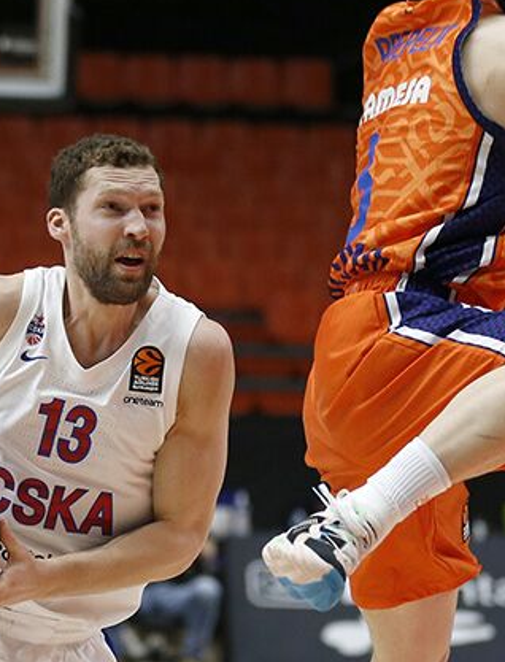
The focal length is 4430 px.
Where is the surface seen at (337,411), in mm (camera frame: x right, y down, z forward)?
(180, 172, 9384)

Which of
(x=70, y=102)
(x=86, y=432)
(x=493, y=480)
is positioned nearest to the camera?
(x=86, y=432)

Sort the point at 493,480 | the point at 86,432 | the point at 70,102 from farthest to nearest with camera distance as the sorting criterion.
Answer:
the point at 493,480 → the point at 70,102 → the point at 86,432

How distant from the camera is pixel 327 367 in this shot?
9394 millimetres

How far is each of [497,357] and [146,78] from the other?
118 ft

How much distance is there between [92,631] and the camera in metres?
9.03

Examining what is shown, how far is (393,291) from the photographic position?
931 centimetres

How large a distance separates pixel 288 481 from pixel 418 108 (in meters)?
27.8

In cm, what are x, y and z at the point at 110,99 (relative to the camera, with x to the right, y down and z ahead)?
(-141, -231, 4411)

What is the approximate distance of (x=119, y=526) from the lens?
9053 mm

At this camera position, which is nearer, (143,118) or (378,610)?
(378,610)

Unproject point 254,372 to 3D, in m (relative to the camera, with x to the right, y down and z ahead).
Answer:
(0.02, 0.37, 39.54)

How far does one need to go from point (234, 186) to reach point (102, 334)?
34754mm

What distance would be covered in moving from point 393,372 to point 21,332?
0.81m

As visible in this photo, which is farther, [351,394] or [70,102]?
[70,102]

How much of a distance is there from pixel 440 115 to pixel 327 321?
55cm

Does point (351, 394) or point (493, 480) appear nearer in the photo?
point (351, 394)

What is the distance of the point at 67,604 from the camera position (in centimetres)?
891

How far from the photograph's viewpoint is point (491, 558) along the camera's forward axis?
30654 millimetres

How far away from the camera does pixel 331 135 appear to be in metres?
44.6

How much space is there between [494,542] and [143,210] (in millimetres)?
22194

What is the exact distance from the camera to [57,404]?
889 centimetres

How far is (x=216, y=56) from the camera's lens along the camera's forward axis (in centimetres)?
4711
